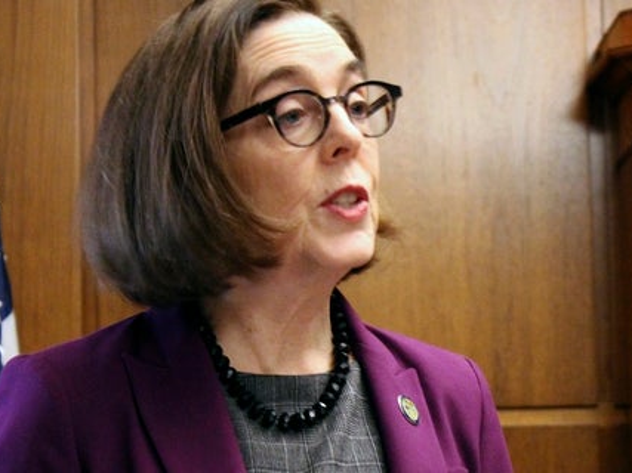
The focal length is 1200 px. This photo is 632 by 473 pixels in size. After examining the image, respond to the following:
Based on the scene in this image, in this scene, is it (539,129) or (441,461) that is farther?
(539,129)

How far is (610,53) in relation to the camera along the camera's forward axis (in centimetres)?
283

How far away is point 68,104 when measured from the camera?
3210mm

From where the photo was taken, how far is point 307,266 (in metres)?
1.50

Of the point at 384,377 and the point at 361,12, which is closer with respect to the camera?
the point at 384,377

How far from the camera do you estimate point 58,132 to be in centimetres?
320

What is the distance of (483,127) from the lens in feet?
10.5

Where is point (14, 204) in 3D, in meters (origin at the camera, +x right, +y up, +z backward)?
(-0.79, 0.08, -3.18)

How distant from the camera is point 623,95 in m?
3.01

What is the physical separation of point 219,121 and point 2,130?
6.10 feet

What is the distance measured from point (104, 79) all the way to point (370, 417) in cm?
190

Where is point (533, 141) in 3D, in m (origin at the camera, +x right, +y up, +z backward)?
(0.58, 0.25, -3.19)

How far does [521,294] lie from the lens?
3.17 meters

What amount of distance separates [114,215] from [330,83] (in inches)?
12.4

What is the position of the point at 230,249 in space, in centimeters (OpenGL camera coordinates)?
(-10, -2, -144)

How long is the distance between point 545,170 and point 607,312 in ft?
1.35

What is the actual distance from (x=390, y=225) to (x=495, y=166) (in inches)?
58.4

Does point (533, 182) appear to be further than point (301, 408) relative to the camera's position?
Yes

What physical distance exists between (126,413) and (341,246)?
32 cm

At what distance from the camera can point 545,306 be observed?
3163mm

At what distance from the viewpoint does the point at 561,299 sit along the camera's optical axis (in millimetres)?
3165
